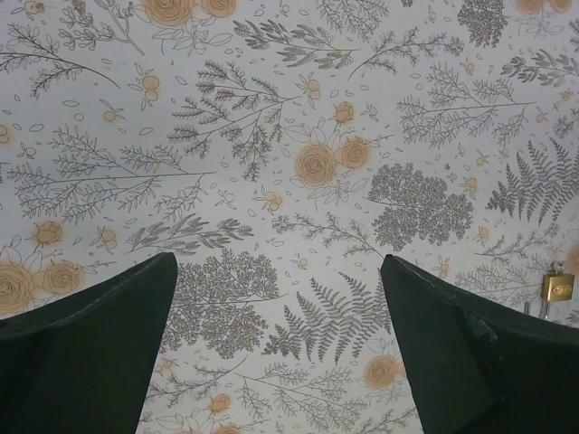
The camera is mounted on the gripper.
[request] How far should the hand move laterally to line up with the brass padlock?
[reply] Best guess: 13 inches to the right.
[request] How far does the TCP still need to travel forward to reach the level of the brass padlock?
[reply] About 5 inches, forward only.
